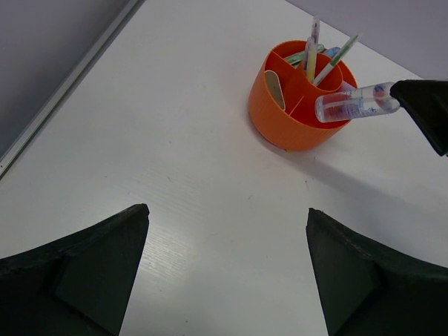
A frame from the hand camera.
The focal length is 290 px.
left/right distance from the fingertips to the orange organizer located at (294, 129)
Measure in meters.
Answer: right 0.080 meters
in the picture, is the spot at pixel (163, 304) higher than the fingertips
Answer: no
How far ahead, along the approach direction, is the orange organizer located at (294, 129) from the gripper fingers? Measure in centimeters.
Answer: 21.9 centimeters
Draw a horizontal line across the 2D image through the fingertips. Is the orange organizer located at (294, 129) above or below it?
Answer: above
